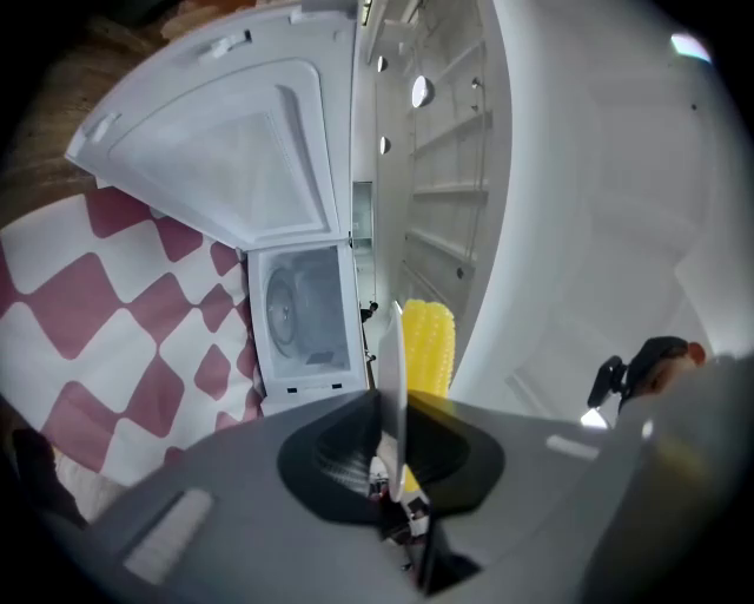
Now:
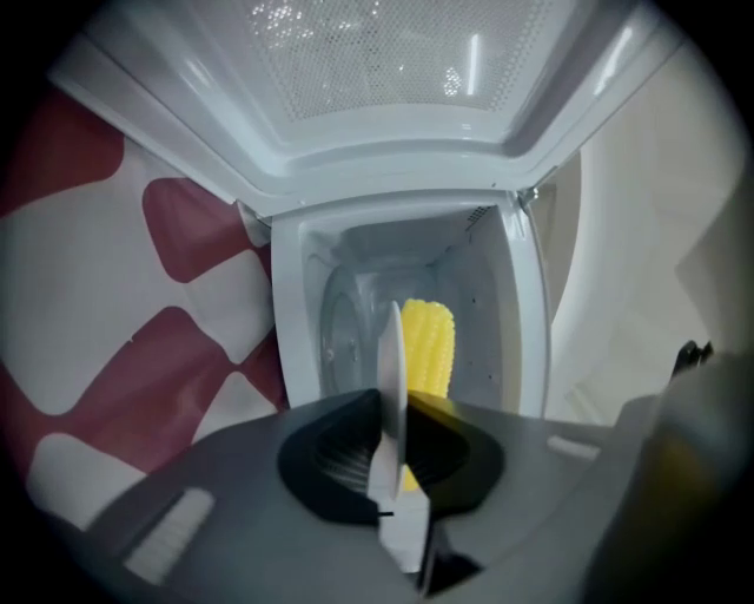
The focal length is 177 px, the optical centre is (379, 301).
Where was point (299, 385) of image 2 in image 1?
[256, 316]
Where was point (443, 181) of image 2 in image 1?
[307, 240]
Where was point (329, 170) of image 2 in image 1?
[267, 240]
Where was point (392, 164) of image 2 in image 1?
[286, 238]
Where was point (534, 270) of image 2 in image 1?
[350, 272]
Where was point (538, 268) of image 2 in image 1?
[353, 271]
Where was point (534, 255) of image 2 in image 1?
[352, 266]
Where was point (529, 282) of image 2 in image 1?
[347, 277]
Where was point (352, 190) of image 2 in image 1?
[276, 244]
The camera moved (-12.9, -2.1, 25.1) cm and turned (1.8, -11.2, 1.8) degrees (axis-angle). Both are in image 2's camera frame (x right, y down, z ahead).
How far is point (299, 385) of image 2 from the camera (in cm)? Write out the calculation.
In image 1: (256, 316)
Lens distortion: too large to triangulate
Depth: about 13.9 cm
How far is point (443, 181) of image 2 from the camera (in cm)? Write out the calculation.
In image 1: (307, 240)
Lens distortion: too large to triangulate
Depth: about 11.2 cm
